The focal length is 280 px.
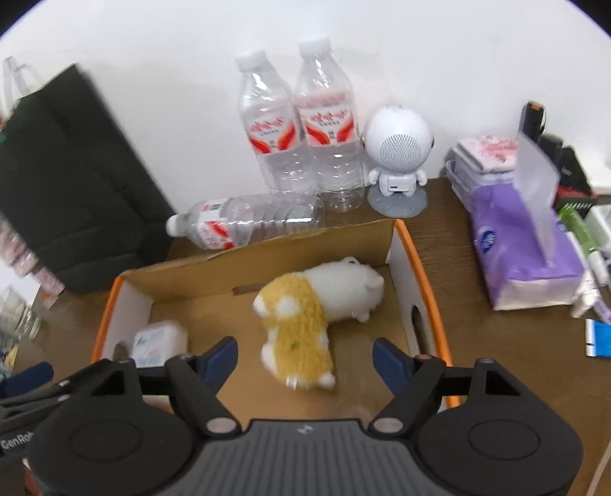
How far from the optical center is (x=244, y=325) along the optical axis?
0.300 metres

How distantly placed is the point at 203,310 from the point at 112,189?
0.198 metres

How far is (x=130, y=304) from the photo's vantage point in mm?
303

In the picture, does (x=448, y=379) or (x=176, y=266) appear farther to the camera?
(x=176, y=266)

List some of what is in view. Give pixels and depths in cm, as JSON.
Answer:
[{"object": "plush toy", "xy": [306, 309], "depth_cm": 24.0}]

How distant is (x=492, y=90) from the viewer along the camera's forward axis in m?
0.254

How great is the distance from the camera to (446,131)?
0.318 m

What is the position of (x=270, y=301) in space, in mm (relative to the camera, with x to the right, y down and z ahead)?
(-31, 23, 244)

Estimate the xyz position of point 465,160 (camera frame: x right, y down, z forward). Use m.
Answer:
(0.199, -0.143, 0.293)

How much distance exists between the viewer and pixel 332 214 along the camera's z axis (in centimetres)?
37.4

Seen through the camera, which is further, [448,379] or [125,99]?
[125,99]

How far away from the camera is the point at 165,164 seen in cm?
35.8

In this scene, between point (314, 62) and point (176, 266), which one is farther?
point (176, 266)

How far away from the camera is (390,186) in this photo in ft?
1.100

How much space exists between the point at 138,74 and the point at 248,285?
30.6 centimetres

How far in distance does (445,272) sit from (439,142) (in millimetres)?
191

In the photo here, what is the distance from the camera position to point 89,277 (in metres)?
0.376

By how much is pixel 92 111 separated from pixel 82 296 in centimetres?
33.5
